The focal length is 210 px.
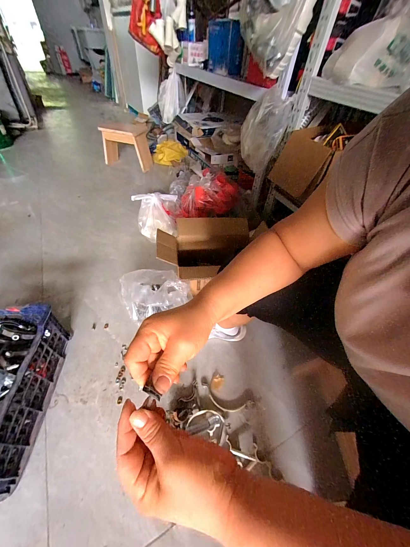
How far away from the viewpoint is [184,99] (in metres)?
1.819

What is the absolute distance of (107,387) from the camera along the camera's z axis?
653mm

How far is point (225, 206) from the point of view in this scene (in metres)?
1.134

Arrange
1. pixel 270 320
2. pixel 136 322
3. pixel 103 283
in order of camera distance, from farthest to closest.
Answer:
pixel 103 283 > pixel 136 322 > pixel 270 320

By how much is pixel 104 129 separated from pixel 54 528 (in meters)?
1.970

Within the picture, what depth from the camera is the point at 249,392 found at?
66.1 centimetres

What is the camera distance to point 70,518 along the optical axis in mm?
474

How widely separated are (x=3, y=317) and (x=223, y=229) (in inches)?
32.55

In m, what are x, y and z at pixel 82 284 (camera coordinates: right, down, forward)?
(-0.521, 0.048, 0.896)

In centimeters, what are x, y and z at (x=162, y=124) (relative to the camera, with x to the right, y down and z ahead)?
(-45.7, -160.7, 227.7)

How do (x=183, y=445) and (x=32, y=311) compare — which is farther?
(x=32, y=311)

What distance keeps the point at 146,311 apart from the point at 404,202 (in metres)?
0.708

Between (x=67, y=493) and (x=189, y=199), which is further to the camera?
(x=189, y=199)

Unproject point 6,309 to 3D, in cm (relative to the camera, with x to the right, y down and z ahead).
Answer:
(-60.3, 10.8, 63.9)

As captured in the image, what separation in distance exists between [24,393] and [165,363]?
0.591m

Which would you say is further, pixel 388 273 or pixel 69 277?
pixel 69 277

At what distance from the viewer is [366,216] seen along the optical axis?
20.7cm

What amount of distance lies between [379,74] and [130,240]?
1.150 m

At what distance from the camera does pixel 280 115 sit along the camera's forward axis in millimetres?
899

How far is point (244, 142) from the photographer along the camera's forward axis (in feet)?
3.109

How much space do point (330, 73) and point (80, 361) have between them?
4.424ft

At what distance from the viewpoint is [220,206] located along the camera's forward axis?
1129 mm

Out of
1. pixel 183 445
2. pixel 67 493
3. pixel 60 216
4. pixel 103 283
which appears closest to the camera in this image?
pixel 183 445
